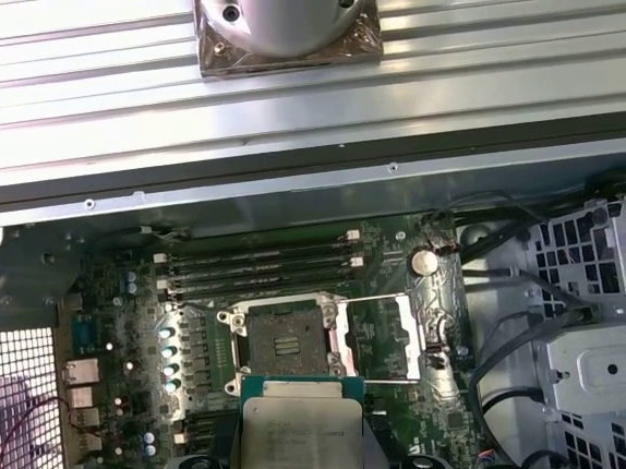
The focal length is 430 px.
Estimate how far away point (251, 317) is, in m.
0.335
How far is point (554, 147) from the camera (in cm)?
19.3
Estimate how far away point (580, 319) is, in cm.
27.0
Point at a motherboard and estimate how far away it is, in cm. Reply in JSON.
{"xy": [173, 316], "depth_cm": 33.9}
